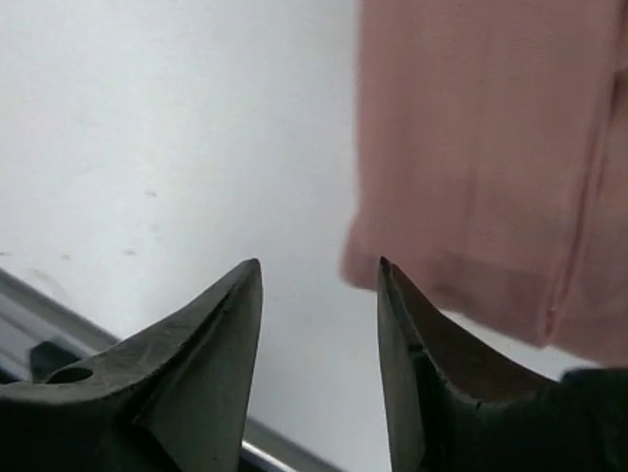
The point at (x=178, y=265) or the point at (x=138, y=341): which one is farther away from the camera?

The point at (x=178, y=265).

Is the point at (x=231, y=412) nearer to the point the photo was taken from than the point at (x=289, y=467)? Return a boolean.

True

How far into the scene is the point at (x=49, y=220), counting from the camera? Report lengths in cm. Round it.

28 centimeters.

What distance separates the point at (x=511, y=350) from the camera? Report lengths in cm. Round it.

18 centimeters.

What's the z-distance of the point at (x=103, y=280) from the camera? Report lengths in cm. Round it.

28 centimeters.

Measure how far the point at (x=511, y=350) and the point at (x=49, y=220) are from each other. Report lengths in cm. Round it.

23 centimeters.

